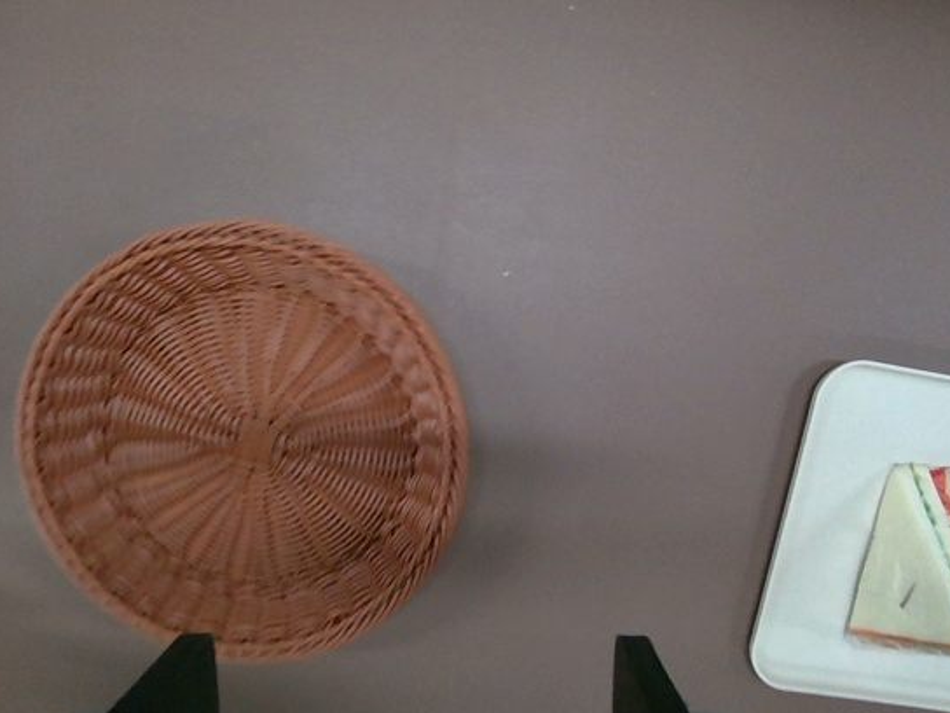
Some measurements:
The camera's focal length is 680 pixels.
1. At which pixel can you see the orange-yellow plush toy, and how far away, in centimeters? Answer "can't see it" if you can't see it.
can't see it
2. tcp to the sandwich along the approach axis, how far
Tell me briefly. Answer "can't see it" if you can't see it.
The along-axis distance from the fingertips to the sandwich works out to 28.8 cm.
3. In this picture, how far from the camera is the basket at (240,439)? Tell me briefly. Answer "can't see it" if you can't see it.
The range from the camera to the basket at (240,439) is 47.8 cm.
